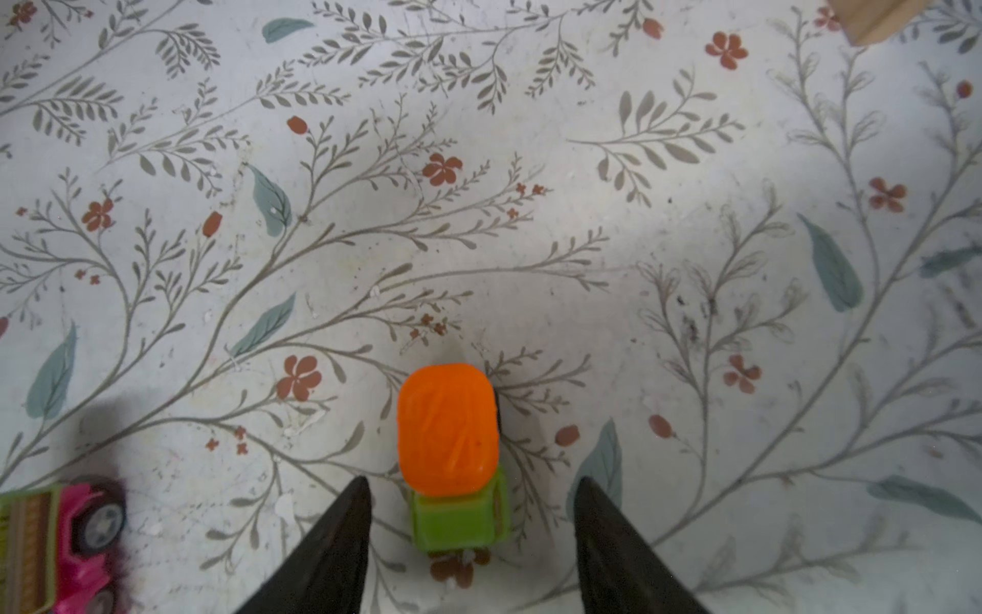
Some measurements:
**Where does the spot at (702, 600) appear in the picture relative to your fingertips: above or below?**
below

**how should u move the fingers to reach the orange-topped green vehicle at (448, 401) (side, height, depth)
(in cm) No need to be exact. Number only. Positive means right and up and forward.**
(-1, +3, +1)

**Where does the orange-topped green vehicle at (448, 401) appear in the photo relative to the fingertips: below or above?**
above

